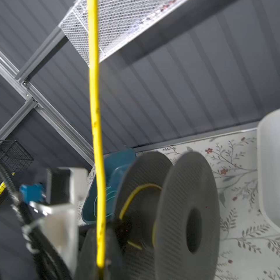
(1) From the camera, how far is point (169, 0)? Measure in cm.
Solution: 30.3 cm.
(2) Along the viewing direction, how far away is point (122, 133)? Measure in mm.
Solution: 773 mm.
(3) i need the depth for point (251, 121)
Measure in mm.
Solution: 580 mm.
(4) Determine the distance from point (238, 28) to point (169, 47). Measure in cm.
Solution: 13.7 cm.
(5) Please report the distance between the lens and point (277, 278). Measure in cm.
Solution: 34.5 cm.
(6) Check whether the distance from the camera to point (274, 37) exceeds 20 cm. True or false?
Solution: True.
